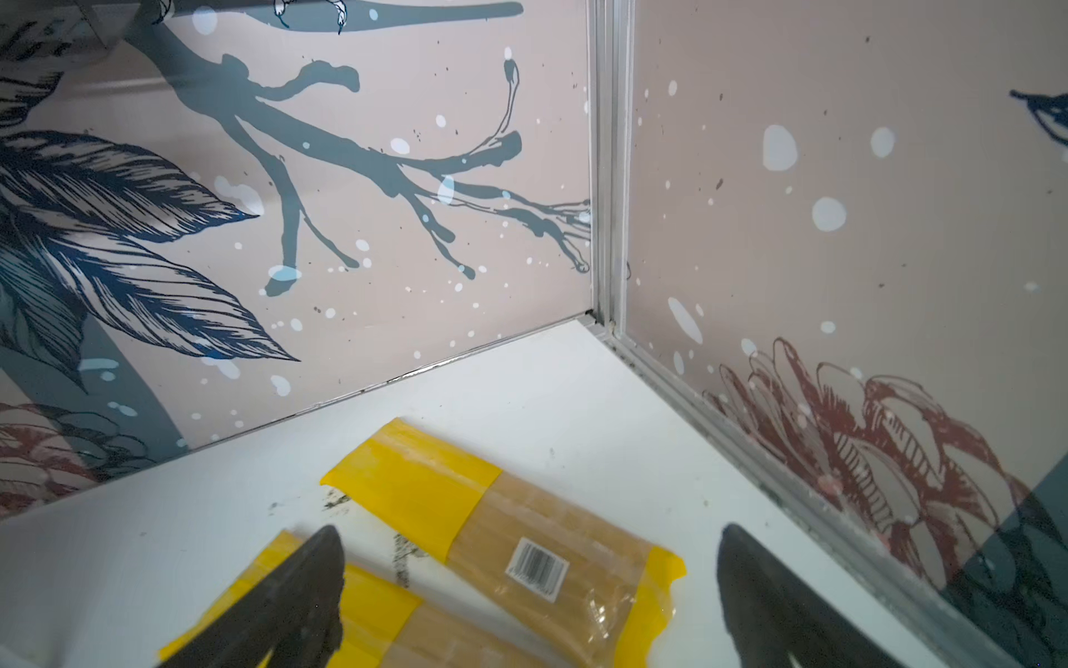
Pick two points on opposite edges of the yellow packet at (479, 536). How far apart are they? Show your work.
True span ≈ 29.1 cm
Endpoints: (336, 466), (665, 627)
Span in the image = √((665 - 336)² + (627 - 466)²) = 366 px
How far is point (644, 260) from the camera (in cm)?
49.8
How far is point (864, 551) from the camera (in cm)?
31.7
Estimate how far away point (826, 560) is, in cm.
26.8
